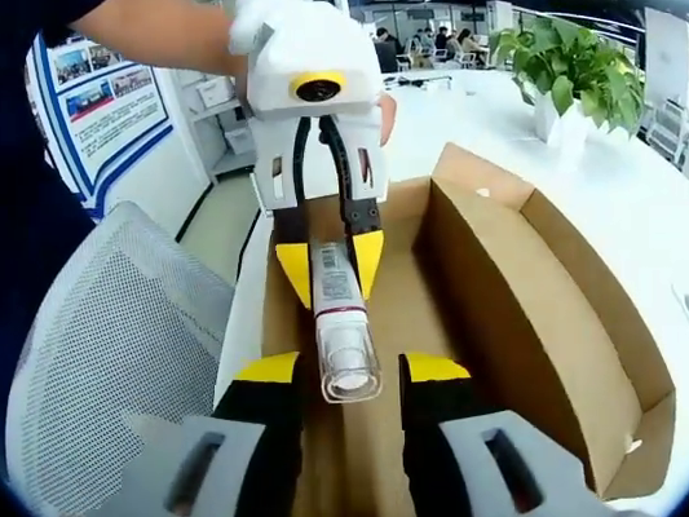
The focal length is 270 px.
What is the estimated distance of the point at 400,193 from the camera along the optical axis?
0.809ft

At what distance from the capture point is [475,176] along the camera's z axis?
24.8 centimetres

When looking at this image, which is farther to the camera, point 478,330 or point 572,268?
point 572,268

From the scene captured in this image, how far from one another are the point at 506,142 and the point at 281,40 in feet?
1.801

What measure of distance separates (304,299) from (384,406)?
0.354 ft

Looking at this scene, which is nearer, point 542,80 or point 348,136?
point 348,136

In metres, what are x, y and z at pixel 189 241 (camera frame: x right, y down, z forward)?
(-1.146, -0.109, 1.778)

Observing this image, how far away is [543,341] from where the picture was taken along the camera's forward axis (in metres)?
0.117

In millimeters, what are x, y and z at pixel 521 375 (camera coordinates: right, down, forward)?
(111, 77, 135)

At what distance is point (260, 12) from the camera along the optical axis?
8.8 cm

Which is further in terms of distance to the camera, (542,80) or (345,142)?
(542,80)

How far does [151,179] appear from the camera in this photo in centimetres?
146.4

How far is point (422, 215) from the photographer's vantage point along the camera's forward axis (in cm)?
26.5

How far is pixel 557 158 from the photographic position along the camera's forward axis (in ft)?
1.313

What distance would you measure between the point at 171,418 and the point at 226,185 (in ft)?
7.957

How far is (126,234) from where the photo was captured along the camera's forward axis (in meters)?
0.212

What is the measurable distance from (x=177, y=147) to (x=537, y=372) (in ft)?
7.635
